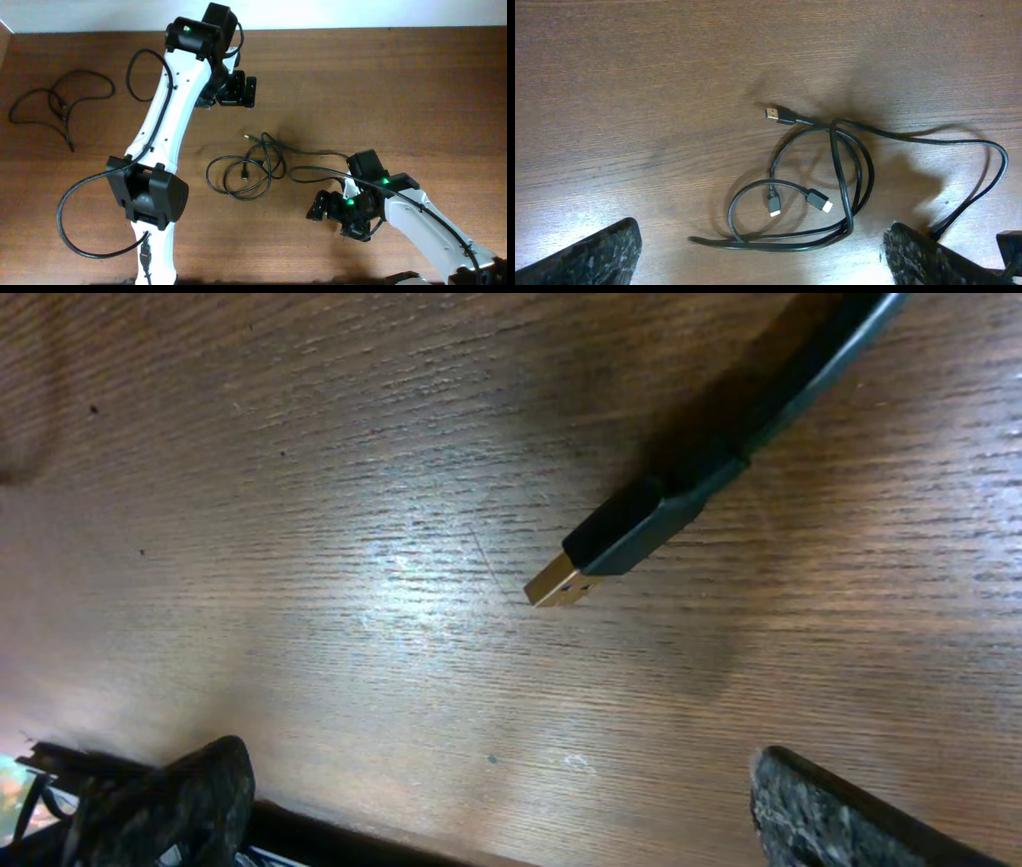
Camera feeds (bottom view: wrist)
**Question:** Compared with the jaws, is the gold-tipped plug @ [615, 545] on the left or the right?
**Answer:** Pretty sure it's right.

